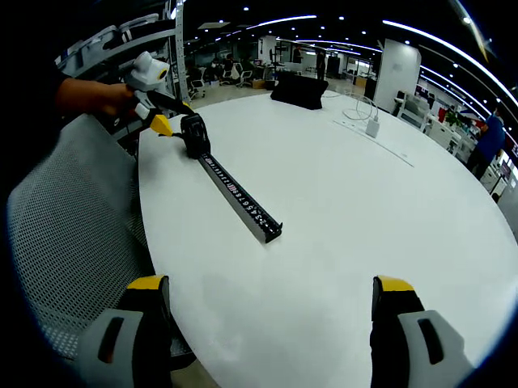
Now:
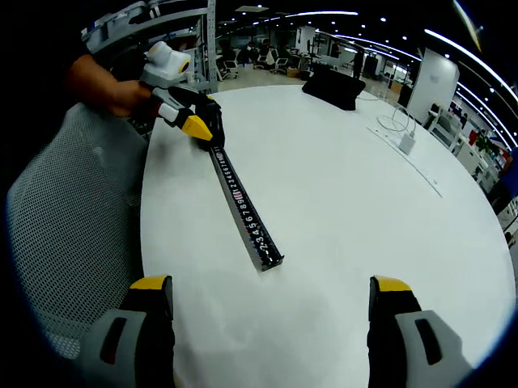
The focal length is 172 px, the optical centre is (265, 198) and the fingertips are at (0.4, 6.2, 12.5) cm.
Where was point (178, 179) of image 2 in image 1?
[173, 184]
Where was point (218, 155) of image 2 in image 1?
[207, 160]
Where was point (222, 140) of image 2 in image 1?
[208, 147]
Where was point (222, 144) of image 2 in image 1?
[209, 150]
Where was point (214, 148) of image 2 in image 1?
[202, 155]
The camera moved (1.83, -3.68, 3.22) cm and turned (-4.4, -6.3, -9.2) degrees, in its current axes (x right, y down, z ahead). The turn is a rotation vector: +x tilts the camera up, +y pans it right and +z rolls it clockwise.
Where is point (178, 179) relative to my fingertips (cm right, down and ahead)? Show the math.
In image 1: (173, 184)
Lens distortion: small
Corrected for the turn = (173, 184) rotated by (4.4, 6.3, 9.2) degrees = (199, 159)
Disparity in x = 199 - 178 = 21 px
Pixels from centre = 199 - 265 = -66 px
Depth = (focal length × move right - pixels from centre × move ahead) / disparity = (172 × 1.83 - (-66) × 3.22) / 21 = (314.76 - (-212.52)) / 21 = 527.28 / 21 = 25.1 cm
Right of the camera ≈ -14.0 cm
Down from the camera ≈ -3.0 cm
Offset = (right, down, depth) - fingertips = (-14.0, -3.0, 25.1) - (0.4, 6.2, 12.5) = (-14.4, -9.2, 12.6) cm
Would the fingertips close on that exact spot? no
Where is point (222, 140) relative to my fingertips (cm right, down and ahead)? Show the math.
In image 1: (208, 147)
Lens distortion: too large to triangulate
Depth by eye ≈ 30.2 cm
Right of the camera ≈ -7.9 cm
Down from the camera ≈ -10.9 cm
Offset = (right, down, depth) - fingertips = (-7.9, -10.9, 30.2) - (0.4, 6.2, 12.5) = (-8.3, -17.1, 17.7) cm
Would the fingertips close on that exact spot? no
